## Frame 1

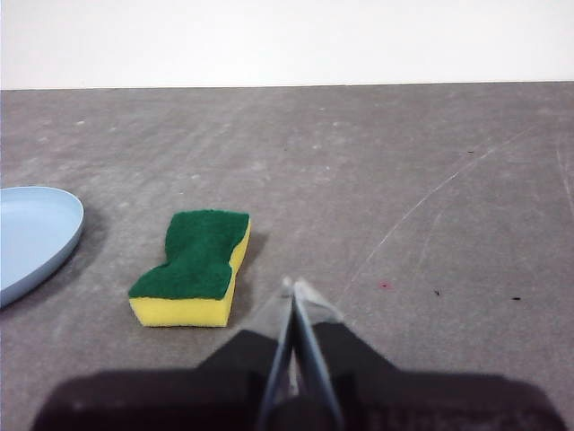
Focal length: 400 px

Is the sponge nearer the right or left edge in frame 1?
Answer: left
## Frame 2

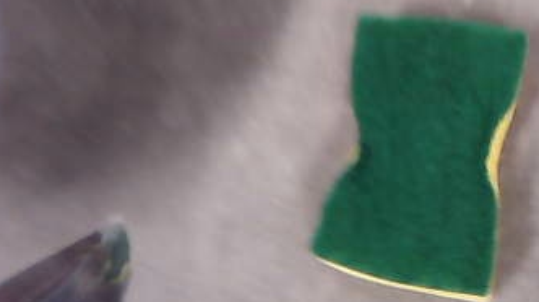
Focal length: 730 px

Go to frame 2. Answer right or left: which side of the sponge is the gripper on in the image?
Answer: left
